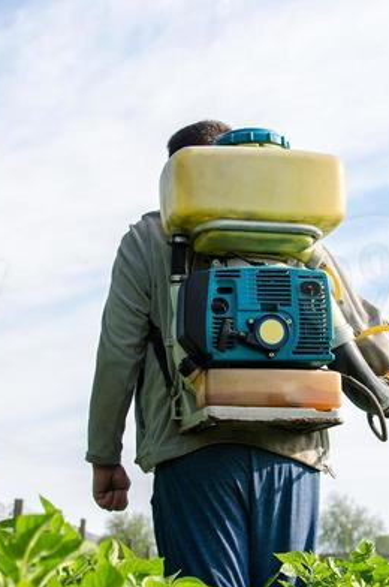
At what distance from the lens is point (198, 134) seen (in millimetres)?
4424

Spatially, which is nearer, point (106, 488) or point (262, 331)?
point (262, 331)

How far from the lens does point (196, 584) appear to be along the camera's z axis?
5.26ft

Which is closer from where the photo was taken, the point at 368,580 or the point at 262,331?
the point at 368,580

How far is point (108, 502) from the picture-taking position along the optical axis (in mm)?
4356

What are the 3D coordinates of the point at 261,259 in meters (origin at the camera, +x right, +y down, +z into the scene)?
(0.22, -0.11, 3.86)

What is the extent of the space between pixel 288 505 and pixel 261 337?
0.62m

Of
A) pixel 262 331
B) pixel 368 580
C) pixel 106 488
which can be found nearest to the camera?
pixel 368 580

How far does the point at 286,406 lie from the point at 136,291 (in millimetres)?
794

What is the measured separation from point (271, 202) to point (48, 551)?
2.43 m

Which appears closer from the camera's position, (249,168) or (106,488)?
(249,168)

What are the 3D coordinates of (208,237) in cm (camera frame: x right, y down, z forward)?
(5, -18, 378)

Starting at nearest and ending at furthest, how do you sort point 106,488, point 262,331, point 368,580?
point 368,580 < point 262,331 < point 106,488

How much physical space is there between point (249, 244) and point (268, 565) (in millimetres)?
1044

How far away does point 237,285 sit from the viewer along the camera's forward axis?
12.0ft

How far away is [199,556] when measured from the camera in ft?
12.2

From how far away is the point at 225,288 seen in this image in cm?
366

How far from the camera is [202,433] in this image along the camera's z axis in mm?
3823

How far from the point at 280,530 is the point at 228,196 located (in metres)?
1.10

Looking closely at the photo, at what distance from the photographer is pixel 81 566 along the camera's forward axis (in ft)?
6.81

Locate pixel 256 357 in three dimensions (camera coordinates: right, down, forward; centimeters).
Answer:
(19, 20, 365)

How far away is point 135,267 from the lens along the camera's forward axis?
416cm

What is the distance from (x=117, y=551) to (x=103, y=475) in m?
2.31
